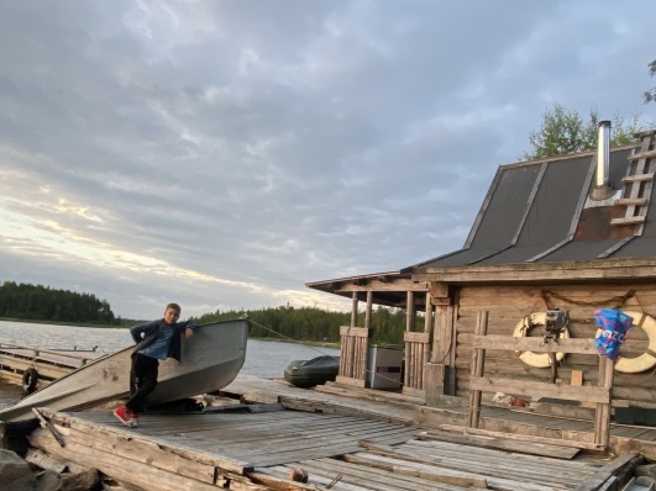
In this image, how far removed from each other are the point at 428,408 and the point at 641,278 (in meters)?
3.65

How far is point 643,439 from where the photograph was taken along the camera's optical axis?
662cm

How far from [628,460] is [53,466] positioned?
6.80 m

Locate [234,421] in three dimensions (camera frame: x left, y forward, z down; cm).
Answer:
(137, 831, 260)

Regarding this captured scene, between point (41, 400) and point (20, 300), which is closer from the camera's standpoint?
point (41, 400)

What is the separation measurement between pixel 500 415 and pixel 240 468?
5473 millimetres

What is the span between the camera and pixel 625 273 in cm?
830

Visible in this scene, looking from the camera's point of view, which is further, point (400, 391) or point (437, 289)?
point (400, 391)

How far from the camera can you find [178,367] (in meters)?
8.03

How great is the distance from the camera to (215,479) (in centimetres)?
524

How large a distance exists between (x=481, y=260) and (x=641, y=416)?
3.64 metres

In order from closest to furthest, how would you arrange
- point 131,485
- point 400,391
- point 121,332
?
point 131,485
point 400,391
point 121,332

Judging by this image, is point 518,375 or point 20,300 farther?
point 20,300

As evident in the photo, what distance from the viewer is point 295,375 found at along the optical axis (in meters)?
15.9

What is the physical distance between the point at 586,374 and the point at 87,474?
7.75m

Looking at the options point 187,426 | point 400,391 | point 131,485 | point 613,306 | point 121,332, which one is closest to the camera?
point 131,485

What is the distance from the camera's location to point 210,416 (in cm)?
866

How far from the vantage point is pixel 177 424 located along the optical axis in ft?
24.9

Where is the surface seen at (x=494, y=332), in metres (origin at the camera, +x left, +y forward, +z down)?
(-2.95, 10.16, 1.58)

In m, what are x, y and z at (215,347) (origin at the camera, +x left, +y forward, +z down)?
(1.57, 8.06, 1.46)

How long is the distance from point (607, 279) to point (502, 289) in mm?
1816

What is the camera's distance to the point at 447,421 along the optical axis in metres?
8.14

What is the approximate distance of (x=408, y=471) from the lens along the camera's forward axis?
210 inches
